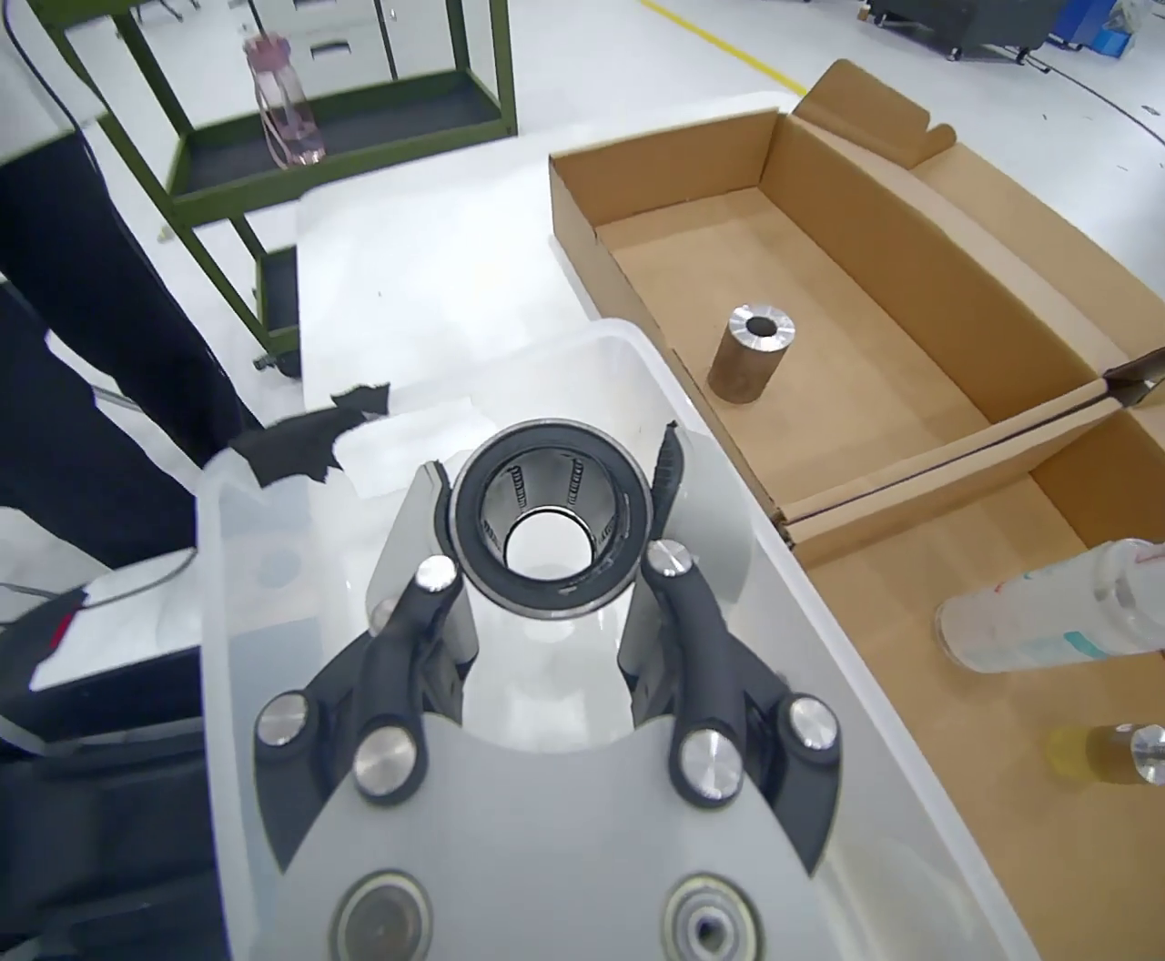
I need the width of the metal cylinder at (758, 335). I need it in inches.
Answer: 1.4in
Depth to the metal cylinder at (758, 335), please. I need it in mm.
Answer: 259mm
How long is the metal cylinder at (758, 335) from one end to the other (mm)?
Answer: 61mm
